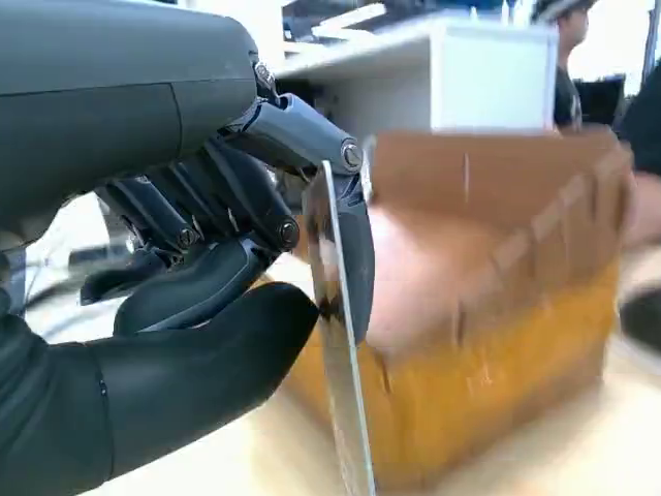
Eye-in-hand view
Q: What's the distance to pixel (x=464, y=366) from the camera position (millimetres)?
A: 178 mm
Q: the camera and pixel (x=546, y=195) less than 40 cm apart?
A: Yes
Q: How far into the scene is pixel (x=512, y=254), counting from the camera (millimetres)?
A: 176 mm
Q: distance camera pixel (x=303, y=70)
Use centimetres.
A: 66.0 cm
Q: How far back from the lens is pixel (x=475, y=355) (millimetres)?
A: 180 mm
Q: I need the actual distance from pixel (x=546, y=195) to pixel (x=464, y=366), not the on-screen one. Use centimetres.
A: 12.8 cm
